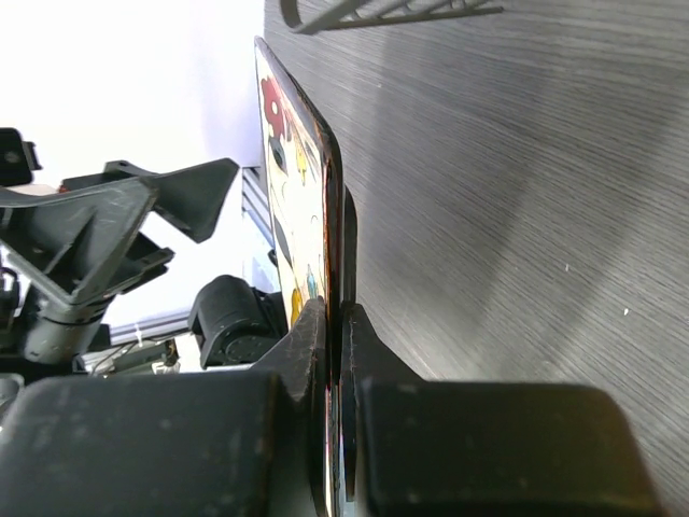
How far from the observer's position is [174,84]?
1.868ft

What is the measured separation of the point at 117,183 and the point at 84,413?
23.2 centimetres

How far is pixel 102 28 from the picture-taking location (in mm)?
498

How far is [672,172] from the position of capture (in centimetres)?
17.3

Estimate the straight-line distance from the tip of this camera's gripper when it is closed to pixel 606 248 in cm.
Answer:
14.1

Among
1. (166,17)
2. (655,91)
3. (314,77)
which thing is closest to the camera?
(655,91)

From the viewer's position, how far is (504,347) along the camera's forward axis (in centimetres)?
27.0

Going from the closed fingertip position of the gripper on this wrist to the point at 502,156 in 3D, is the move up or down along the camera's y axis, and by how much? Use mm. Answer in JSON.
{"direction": "up", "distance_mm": 77}

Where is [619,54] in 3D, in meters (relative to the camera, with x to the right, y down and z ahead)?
(0.119, -0.089, 0.182)

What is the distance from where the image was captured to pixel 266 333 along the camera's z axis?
1.389 ft

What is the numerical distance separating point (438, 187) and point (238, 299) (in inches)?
9.28

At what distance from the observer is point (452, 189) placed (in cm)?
28.5

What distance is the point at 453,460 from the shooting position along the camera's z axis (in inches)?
1.19

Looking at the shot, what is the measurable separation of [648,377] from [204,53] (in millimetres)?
598

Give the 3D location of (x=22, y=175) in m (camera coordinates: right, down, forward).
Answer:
(-0.237, -0.061, 0.305)

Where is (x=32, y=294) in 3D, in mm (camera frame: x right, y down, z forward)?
(-223, 26, 297)

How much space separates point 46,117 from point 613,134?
0.610m

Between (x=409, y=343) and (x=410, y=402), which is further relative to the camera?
(x=409, y=343)

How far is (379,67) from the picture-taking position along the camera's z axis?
33.2 centimetres

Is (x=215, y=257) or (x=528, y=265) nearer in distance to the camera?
(x=528, y=265)

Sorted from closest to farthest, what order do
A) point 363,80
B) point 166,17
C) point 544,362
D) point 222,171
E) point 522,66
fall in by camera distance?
point 522,66
point 544,362
point 222,171
point 363,80
point 166,17

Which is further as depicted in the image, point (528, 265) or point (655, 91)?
point (528, 265)

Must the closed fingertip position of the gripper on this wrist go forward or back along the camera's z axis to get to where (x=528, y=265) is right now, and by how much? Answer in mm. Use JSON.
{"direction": "forward", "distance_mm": 94}

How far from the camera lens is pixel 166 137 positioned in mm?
605

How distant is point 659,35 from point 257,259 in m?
0.609

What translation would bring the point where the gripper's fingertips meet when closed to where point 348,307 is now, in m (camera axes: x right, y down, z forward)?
(0.003, -0.003, -0.025)
